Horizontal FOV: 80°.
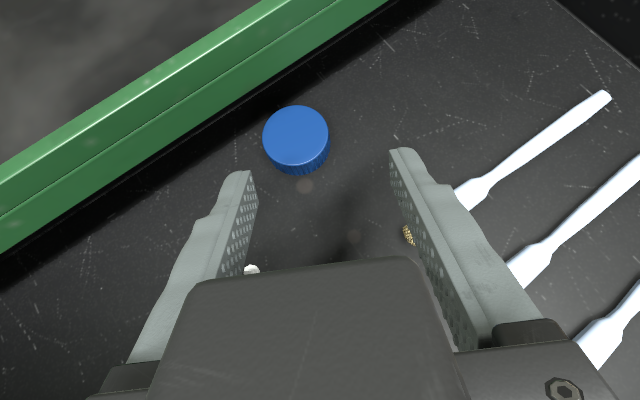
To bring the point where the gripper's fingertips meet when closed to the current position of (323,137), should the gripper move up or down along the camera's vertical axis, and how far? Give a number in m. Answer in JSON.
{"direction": "up", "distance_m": 0.030}

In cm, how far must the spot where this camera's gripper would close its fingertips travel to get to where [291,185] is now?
9.3

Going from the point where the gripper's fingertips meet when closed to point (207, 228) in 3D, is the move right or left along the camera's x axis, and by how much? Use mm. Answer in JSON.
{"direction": "left", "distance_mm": 38}

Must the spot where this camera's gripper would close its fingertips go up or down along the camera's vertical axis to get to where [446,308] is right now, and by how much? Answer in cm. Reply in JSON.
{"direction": "down", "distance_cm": 3.8}

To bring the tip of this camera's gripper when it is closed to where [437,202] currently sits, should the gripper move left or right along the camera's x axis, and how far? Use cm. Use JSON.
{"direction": "right", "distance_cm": 3.6}

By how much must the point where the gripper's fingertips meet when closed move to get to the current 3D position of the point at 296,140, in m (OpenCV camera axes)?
(-0.016, -0.028, 0.080)

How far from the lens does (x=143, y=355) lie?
0.272 feet

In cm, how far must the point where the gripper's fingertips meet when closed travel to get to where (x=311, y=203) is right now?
8.6

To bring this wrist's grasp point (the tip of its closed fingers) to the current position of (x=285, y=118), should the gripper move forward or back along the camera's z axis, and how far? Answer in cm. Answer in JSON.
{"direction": "forward", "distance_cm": 8.5}

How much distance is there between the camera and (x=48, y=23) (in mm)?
178

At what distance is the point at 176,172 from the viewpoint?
0.885 feet

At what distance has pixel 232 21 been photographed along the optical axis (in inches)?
6.13

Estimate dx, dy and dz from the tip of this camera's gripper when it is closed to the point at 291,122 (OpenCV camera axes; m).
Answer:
(-0.020, -0.041, 0.084)

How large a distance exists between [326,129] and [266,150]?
0.041 meters

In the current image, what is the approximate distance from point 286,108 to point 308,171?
0.045m

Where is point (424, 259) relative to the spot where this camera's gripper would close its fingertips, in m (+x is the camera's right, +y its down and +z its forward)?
(0.031, 0.028, -0.053)

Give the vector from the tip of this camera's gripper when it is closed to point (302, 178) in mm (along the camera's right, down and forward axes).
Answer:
(-13, -4, 91)

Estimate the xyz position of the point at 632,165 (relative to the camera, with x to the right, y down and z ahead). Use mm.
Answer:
(190, -21, 233)

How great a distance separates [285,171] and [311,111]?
0.142ft

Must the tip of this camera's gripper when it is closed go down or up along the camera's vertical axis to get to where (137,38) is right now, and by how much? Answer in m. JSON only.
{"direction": "up", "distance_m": 0.062}
